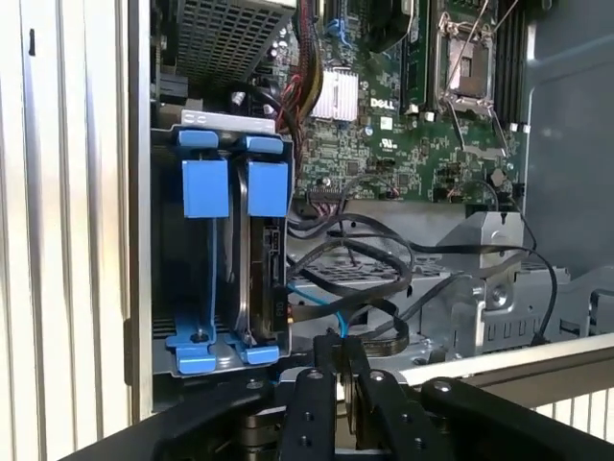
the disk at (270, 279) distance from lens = 19.5 cm
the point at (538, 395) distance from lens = 25.8 cm
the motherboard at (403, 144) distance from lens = 37.6 cm
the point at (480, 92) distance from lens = 40.6 cm
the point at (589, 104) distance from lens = 38.1 cm
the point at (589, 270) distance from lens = 38.2 cm
